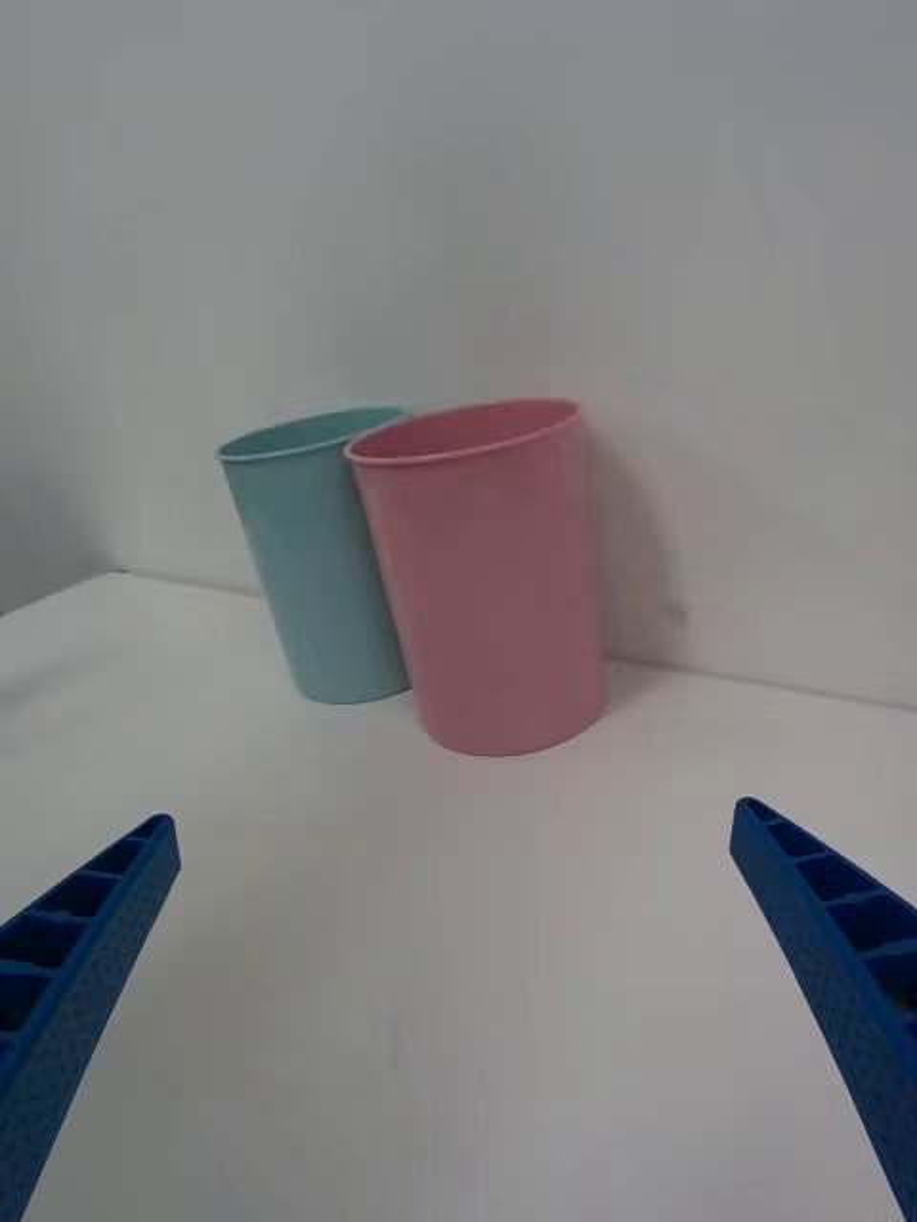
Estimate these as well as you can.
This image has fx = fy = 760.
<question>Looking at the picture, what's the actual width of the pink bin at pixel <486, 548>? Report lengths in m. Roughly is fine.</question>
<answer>0.14 m</answer>
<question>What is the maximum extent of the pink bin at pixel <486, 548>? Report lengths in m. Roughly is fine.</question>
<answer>0.27 m</answer>
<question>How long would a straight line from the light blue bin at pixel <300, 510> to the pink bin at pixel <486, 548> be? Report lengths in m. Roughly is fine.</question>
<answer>0.17 m</answer>
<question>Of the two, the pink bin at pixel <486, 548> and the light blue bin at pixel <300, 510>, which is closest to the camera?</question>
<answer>The pink bin</answer>
